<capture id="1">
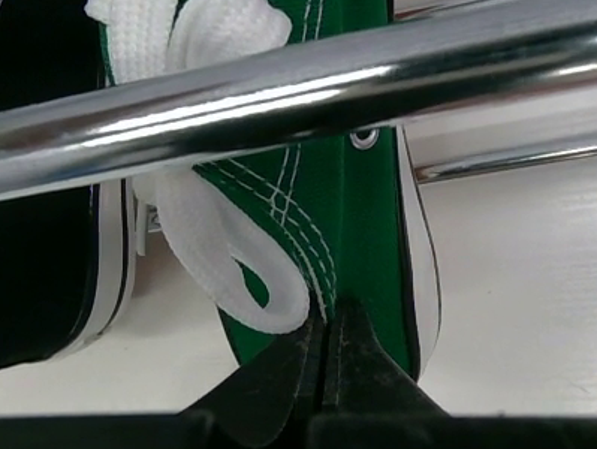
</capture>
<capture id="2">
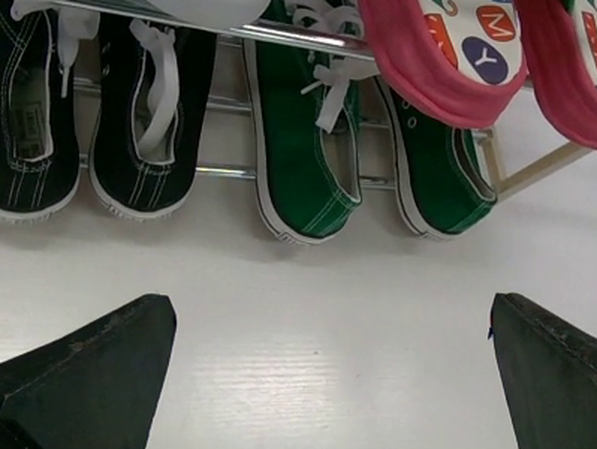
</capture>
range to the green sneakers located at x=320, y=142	39.6 cm
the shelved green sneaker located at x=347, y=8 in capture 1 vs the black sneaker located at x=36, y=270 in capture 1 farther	The black sneaker
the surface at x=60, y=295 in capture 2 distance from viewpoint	38.8 cm
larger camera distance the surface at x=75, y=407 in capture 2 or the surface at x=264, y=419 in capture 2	The surface at x=264, y=419 in capture 2
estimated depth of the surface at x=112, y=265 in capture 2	40.6 cm
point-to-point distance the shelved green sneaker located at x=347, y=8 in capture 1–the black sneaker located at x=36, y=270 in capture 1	14.0 cm
